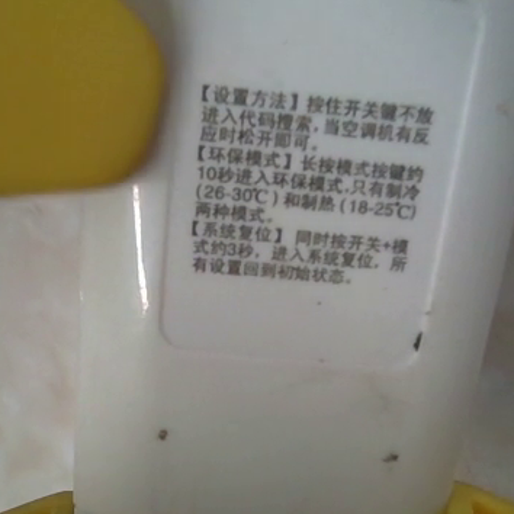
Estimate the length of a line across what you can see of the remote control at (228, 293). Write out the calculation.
Actual size ≈ 4.9 cm
Endpoints: (84, 286), (494, 307)
Size in the image = √((494 − 84)² + (307 − 286)²) = 411 px
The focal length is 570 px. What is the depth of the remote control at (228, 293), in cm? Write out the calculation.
Depth = focal length × actual size ÷ size in the image = 570 × 4.9 ÷ 411 = 6.8 cm
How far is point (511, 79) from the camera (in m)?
0.062
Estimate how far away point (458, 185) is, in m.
0.063
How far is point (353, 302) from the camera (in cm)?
6.6
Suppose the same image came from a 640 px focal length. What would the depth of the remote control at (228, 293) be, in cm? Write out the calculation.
Depth = focal length × actual size ÷ size in the image = 640 × 4.9 ÷ 411 = 7.6 cm
